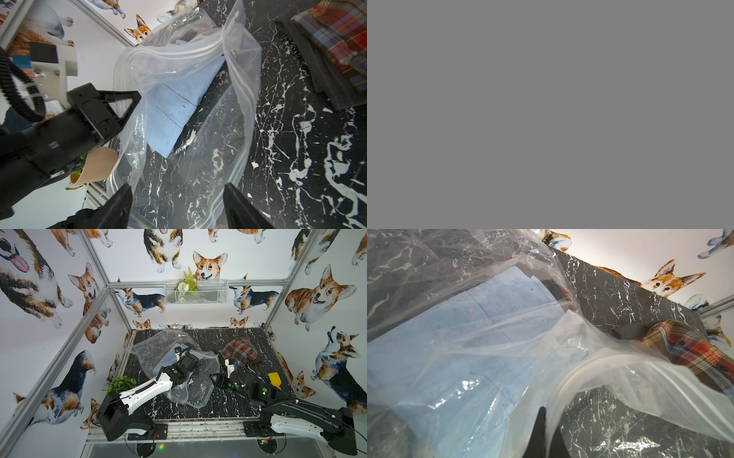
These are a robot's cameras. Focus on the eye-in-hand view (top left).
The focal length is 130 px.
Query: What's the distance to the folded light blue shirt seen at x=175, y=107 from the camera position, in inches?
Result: Roughly 13.1 inches from the viewpoint.
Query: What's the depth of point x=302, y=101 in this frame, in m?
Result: The depth is 0.220 meters.
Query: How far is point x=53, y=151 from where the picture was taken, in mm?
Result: Maybe 130 millimeters.
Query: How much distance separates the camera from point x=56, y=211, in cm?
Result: It's roughly 55.3 centimeters from the lens.
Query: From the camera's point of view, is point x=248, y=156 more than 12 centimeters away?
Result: yes
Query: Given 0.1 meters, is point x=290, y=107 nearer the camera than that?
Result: no
